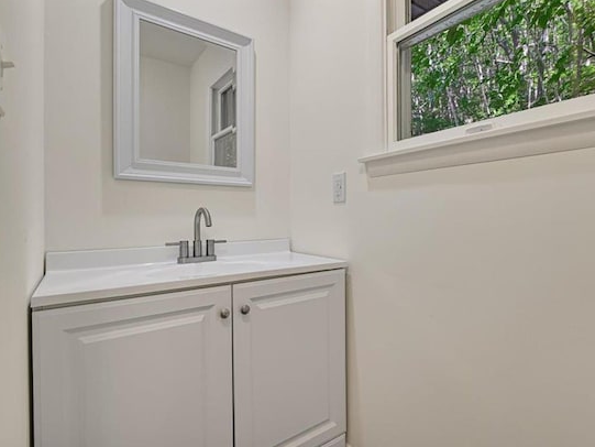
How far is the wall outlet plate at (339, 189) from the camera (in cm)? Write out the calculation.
Endpoints: (339, 172), (339, 203)
Physical size ≈ 13.5 cm
Size in pixels = 203 - 172 = 31 px
Focal length ≈ 340 px
Depth = focal length * physical size / size in pixels = 340 * 13.5 / 31 = 148.1 cm
